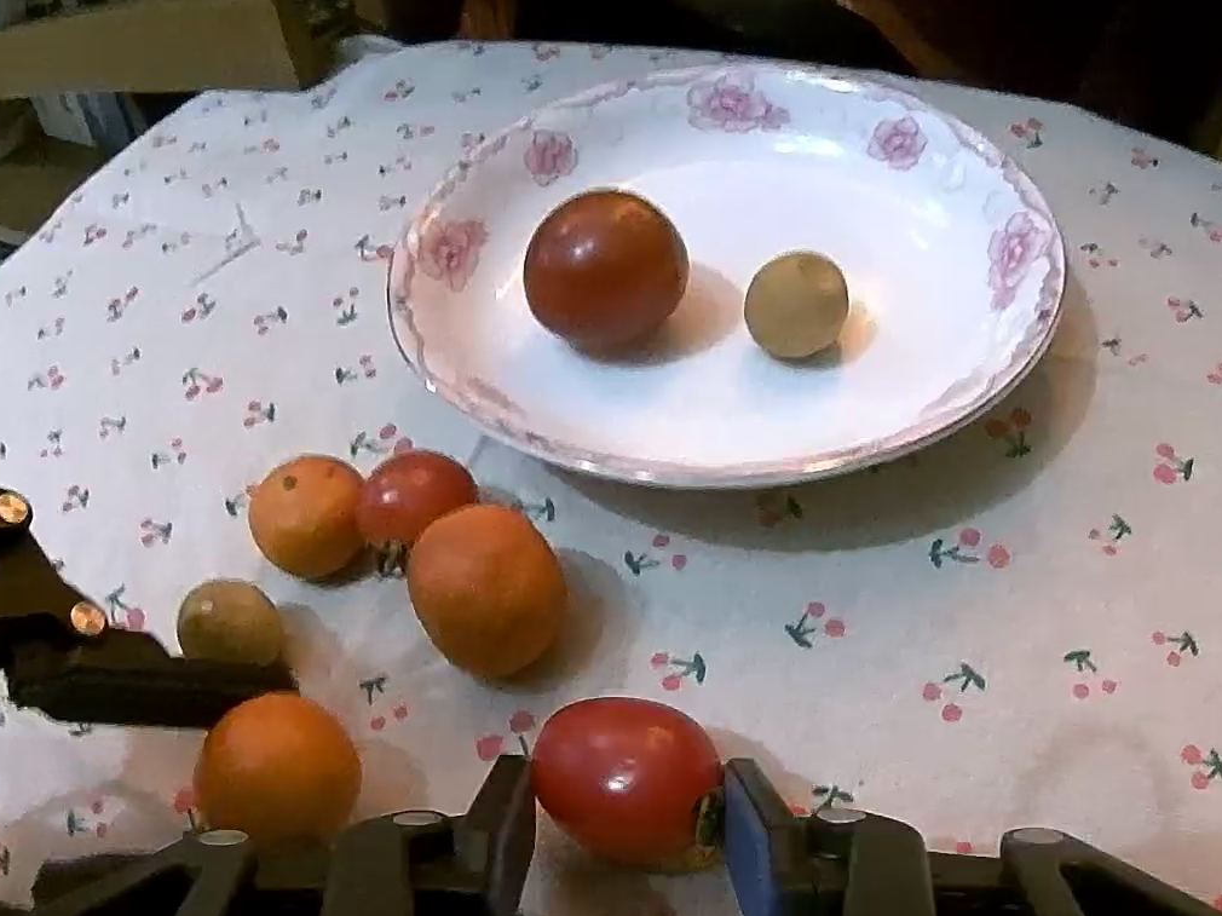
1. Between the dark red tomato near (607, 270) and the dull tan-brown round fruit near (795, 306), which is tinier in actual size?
dull tan-brown round fruit
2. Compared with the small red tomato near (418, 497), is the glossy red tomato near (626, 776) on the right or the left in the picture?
right
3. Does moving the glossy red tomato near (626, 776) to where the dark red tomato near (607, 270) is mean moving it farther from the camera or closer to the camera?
farther
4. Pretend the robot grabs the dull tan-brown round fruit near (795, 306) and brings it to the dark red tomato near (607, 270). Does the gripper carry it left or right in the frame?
left
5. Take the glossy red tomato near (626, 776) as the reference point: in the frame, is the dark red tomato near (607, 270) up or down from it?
up
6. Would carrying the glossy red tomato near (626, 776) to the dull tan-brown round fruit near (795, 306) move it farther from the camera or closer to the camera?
farther
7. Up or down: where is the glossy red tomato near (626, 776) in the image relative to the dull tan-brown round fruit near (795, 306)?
down
